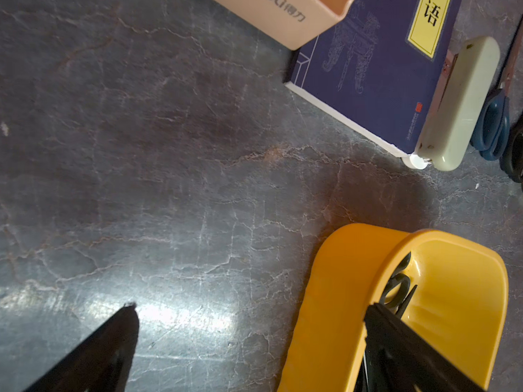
In the end effector frame, the vertical misalignment between the approach axis and the tall beige file organizer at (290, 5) is 11.0 cm up.
For the fingertips to be even with the tall beige file organizer, the arm must advance 8.5 cm.
In the gripper frame, the vertical correction needed to align with the heaped scissors at (491, 129) is 1.9 cm up.
To be in line with the tall beige file organizer, the fingertips should slide 2.0 cm right.
Only counting the approach direction, the heaped scissors at (491, 129) are forward of the fingertip plane by 19.8 cm.
